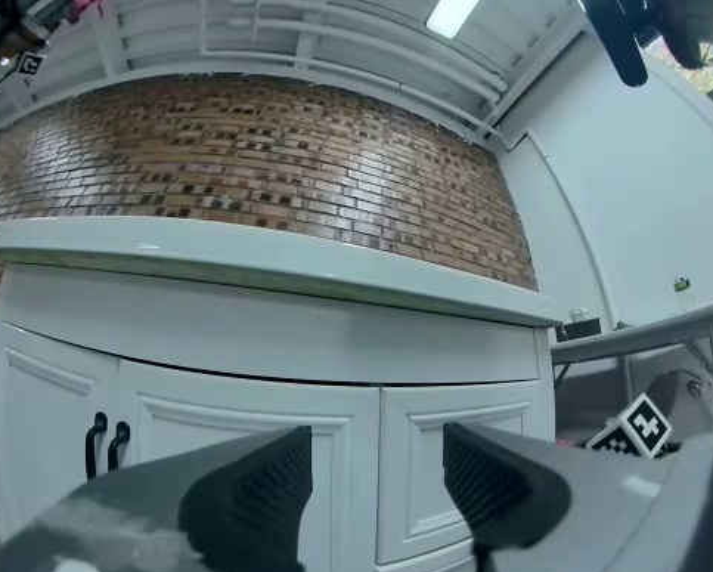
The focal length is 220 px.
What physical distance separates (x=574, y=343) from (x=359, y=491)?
66.0cm

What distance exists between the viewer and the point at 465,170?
1311 millimetres

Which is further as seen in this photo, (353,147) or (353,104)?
(353,104)

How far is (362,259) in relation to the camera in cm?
23.7

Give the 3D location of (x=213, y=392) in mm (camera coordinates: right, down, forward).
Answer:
(-142, 101, 185)

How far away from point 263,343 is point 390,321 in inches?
5.74

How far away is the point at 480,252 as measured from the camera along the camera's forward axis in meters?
1.052

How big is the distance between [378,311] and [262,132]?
3.785 ft

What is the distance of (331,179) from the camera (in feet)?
3.044

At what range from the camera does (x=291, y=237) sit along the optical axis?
8.86 inches

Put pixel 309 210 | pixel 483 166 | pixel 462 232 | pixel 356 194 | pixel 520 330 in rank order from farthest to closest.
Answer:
1. pixel 483 166
2. pixel 462 232
3. pixel 356 194
4. pixel 309 210
5. pixel 520 330

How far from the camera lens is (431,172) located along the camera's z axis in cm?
117.1

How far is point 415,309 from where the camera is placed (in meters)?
0.277

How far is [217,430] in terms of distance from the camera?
17.3 cm

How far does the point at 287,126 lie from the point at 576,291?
1767 mm

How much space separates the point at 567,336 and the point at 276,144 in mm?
1413

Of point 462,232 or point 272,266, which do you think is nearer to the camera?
point 272,266

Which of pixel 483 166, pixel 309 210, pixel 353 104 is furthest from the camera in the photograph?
pixel 483 166

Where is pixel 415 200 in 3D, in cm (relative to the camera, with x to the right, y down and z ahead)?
(28.0, -41.9, 103.0)

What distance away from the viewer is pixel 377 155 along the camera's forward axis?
3.542 feet

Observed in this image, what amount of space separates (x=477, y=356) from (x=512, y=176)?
5.980 ft

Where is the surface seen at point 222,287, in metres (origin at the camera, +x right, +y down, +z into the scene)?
(-0.147, 0.000, 0.227)

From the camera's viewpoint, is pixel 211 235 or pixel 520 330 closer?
pixel 211 235
